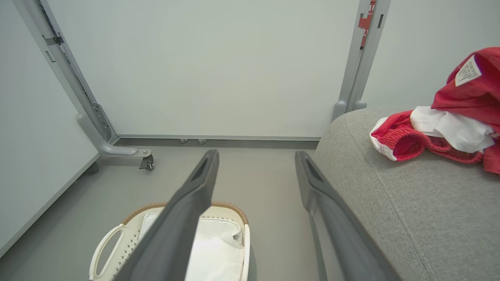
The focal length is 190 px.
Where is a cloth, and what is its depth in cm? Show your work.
Position in the image: (431, 120)
Edge pixels: (448, 142), (457, 114)
Apparent size = sqrt((457 - 448)^2 + (142 - 114)^2) = 29 px
Physical size ≈ 3.7 cm
Depth = focal length * physical size / apparent size = 190 * 3.7 / 29 = 24.2 cm
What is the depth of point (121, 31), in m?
0.601
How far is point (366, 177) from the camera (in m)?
0.287
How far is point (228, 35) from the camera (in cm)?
58.6
